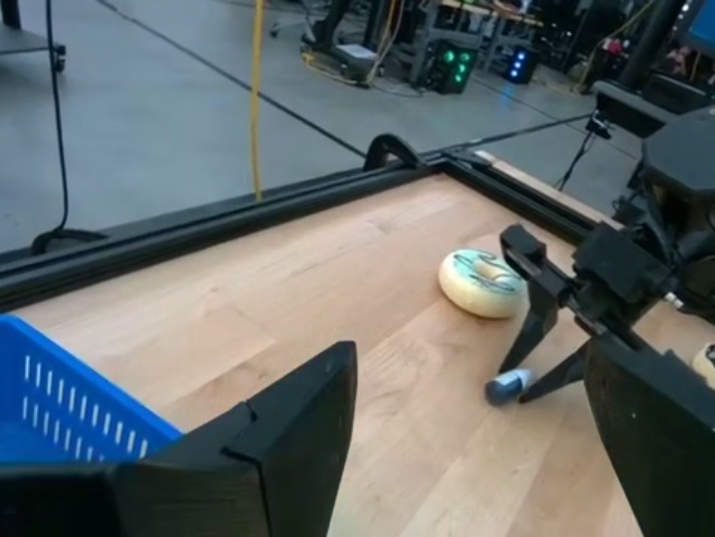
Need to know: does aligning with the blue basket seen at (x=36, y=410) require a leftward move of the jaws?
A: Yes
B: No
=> A
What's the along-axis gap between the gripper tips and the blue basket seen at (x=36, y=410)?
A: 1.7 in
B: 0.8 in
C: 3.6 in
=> C
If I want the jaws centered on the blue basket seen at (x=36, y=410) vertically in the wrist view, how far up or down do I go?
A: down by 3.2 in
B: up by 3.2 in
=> A
